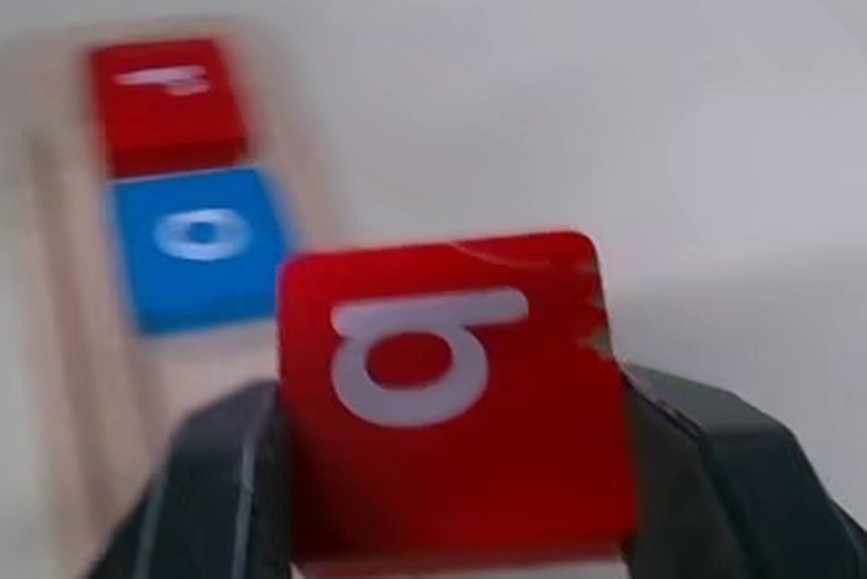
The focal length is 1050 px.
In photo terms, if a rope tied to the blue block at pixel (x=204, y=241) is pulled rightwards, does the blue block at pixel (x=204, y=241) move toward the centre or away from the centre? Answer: Toward the centre.
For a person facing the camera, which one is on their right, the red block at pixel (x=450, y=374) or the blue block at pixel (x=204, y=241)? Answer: The blue block.
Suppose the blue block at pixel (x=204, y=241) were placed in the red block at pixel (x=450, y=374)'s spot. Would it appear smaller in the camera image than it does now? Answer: No.
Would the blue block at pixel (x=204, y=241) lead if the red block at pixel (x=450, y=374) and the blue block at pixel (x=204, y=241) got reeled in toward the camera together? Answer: No.
